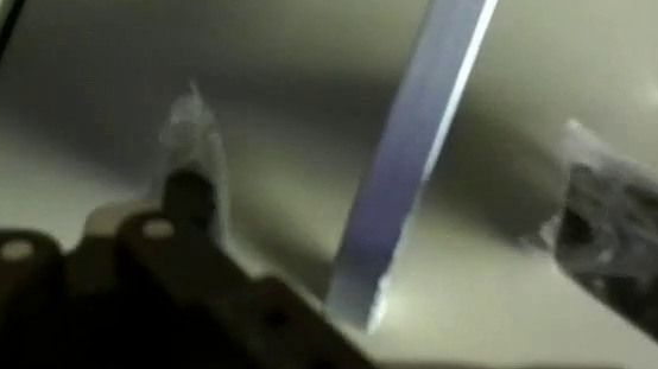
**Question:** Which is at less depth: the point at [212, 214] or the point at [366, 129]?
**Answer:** The point at [212, 214].

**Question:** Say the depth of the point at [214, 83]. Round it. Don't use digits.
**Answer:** Eighteen centimetres.

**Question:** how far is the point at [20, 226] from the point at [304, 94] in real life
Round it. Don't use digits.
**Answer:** Seven centimetres.

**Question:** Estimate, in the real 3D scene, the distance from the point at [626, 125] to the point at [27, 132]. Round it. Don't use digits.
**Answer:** Twelve centimetres.

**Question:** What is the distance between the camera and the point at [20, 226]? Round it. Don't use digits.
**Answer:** Nineteen centimetres.

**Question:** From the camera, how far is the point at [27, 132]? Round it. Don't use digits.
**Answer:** Nineteen centimetres.

